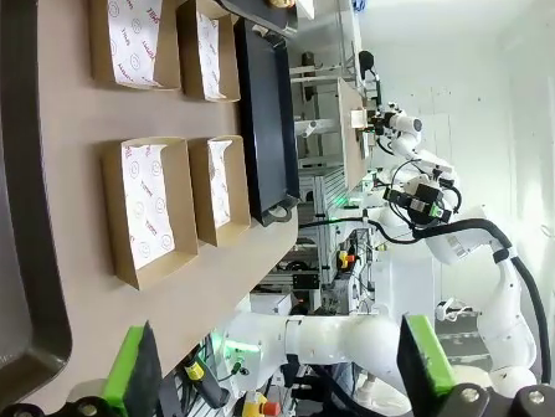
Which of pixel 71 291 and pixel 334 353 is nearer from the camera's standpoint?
pixel 71 291

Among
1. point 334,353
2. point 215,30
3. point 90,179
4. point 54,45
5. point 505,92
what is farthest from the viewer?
point 505,92

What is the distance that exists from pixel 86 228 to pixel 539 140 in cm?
439.2

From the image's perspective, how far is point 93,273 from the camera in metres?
0.391

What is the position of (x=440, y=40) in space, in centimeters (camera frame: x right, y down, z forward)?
(173.0, -176.4, 431.7)

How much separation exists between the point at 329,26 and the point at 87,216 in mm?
4055

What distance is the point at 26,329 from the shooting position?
30.3 cm

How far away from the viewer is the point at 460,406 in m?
0.087

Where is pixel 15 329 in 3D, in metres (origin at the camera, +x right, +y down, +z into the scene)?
(-0.197, 0.094, 0.292)

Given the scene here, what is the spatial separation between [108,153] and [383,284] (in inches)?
107.31

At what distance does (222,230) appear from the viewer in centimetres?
66.0

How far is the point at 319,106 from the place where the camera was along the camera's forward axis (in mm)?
4553

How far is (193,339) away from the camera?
567 millimetres

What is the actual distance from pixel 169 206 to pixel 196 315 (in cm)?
15.7

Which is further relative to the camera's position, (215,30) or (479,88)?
(479,88)

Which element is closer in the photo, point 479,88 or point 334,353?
point 334,353

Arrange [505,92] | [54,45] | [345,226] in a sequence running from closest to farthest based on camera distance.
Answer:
[54,45] < [345,226] < [505,92]

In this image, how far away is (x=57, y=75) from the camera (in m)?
0.347

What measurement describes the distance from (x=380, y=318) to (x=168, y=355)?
575mm

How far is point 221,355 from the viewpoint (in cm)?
95.6

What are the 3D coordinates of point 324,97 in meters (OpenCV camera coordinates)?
(0.487, -1.140, 4.511)

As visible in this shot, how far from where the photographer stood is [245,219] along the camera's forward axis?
0.716 metres

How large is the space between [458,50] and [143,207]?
4650 mm
